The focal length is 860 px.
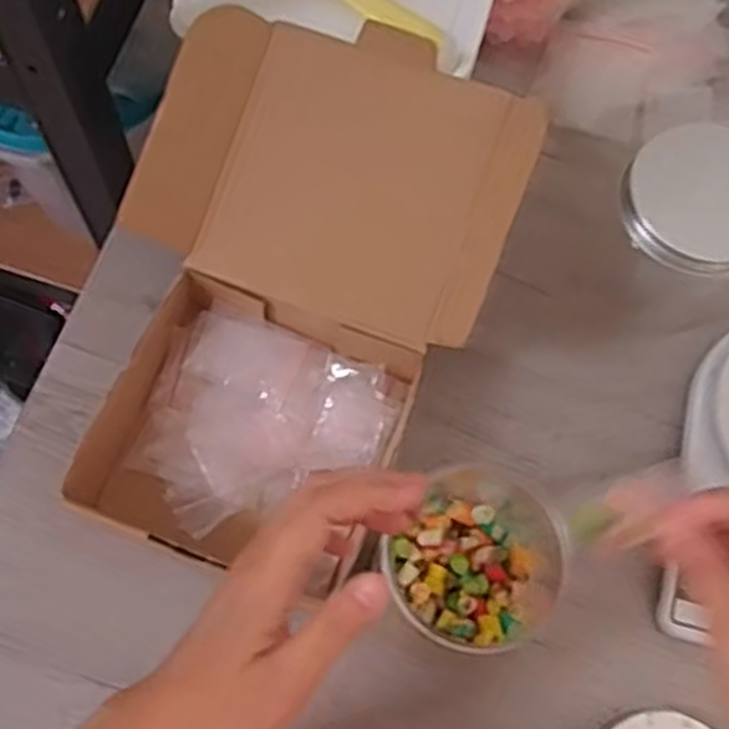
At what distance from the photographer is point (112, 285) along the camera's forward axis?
1.923 feet

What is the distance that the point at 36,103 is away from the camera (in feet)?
1.83

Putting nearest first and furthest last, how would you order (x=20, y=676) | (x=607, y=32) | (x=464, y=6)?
(x=20, y=676) → (x=464, y=6) → (x=607, y=32)

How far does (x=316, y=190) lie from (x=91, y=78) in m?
0.18

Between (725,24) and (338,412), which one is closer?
(338,412)

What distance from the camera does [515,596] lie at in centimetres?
48.8

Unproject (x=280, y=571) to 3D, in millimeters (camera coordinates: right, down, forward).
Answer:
(-32, 78, 319)

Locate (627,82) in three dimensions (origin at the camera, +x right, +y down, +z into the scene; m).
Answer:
(0.186, -0.200, 0.640)

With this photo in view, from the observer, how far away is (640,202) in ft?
1.68

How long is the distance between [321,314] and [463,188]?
0.370 ft

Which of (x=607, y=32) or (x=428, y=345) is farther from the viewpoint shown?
(x=607, y=32)

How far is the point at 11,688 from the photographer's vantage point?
1.620ft

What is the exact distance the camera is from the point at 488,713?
1.653ft

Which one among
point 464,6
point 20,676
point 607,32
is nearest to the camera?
point 20,676

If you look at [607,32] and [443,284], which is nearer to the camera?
[443,284]

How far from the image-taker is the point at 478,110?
52.6 cm

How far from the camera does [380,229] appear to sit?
1.749ft

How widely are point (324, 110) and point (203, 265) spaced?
4.73 inches

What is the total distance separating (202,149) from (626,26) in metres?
0.33

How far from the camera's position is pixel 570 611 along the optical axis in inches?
20.36

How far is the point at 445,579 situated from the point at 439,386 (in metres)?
0.12

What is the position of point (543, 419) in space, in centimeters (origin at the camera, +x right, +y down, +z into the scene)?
(11.4, 3.7, 56.3)

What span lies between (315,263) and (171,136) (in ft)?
0.37
